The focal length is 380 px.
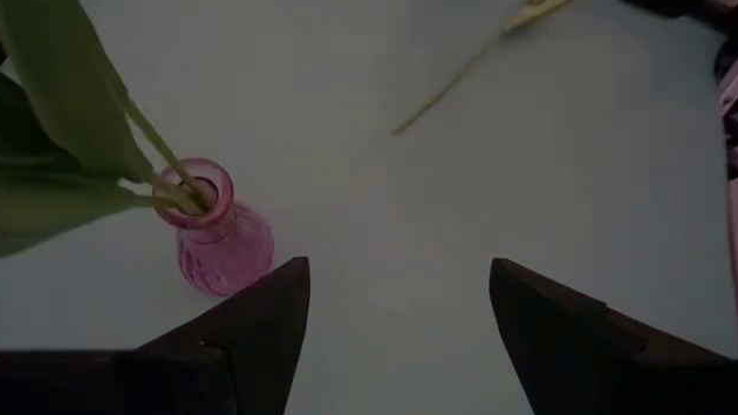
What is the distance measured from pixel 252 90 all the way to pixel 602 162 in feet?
1.22

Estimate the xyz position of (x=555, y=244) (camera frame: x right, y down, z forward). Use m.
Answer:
(0.182, 0.036, 0.367)

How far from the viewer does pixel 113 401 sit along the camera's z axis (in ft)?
0.12

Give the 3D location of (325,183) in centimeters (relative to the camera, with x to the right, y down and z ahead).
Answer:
(-3.9, -2.1, 33.8)

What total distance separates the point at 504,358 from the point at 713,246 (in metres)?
0.28

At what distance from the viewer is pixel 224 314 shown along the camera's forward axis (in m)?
0.07

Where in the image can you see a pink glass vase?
(217, 237)

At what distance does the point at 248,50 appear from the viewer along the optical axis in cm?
36.3

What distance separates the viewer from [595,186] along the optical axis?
1.302 ft

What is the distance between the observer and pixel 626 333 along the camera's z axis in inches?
2.53

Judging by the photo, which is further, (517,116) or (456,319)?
(517,116)

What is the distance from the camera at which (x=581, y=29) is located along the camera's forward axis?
0.46m

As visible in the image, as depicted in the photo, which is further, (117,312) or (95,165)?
(117,312)

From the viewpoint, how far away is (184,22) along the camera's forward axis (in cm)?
35.8

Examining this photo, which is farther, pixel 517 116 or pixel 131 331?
pixel 517 116

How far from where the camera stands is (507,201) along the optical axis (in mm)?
371

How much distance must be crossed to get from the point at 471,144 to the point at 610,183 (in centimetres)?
16.1

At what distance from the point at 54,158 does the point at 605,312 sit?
0.421 ft
